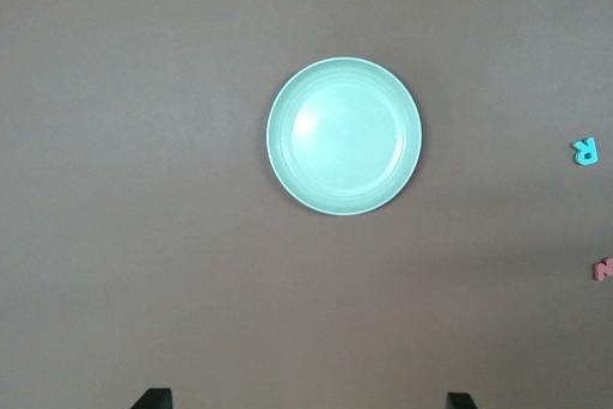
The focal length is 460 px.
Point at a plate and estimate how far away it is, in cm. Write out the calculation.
Pixel: (344, 121)
Edge pixels: (344, 58), (344, 214)
Apparent size = 214 - 58 = 156 px
Physical size ≈ 19.9 cm
Depth = focal length * physical size / apparent size = 460 * 19.9 / 156 = 58.7 cm
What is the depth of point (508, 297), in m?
0.66
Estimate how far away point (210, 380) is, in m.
0.70
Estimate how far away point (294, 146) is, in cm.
61.6
